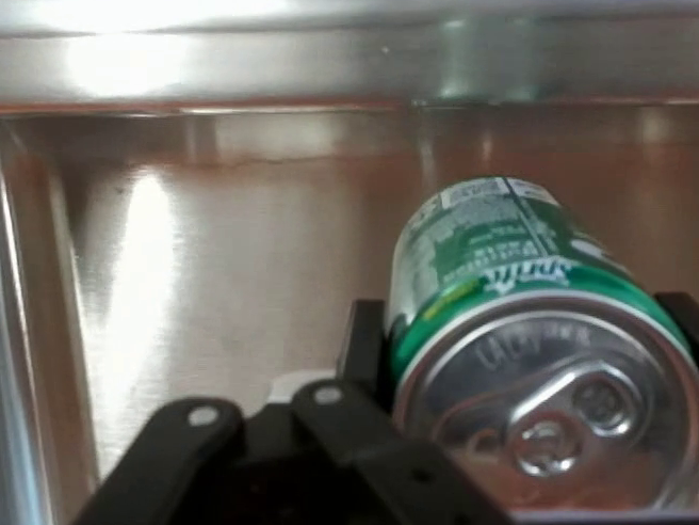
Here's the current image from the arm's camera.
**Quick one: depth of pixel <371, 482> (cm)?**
9 cm

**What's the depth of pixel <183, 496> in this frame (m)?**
0.10 m

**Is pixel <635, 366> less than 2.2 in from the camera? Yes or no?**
No

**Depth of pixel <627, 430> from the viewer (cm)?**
13 cm

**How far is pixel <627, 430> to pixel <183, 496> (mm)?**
74 mm

